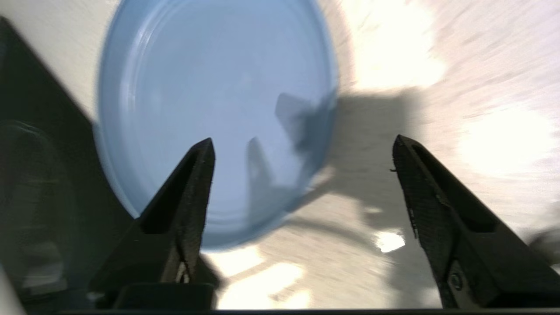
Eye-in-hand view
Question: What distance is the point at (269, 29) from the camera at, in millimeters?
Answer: 181 mm

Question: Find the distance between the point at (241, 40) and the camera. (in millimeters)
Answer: 190 mm

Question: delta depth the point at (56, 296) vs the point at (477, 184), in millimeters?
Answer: 195 mm

